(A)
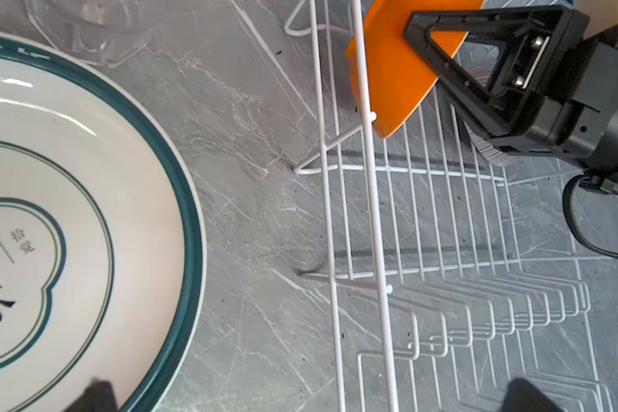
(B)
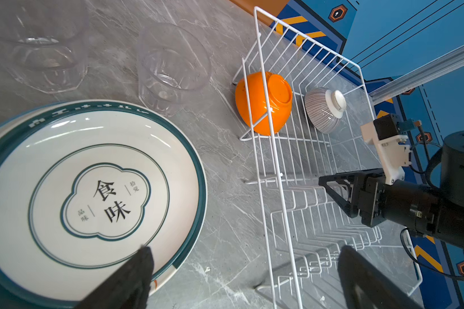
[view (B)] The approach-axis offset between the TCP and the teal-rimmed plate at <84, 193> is 0.093 m.
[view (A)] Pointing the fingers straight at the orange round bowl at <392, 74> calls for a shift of 0.054 m to the right and 0.029 m up.
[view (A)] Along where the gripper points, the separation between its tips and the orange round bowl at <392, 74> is 0.190 m.
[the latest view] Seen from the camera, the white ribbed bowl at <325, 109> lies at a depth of 0.442 m.
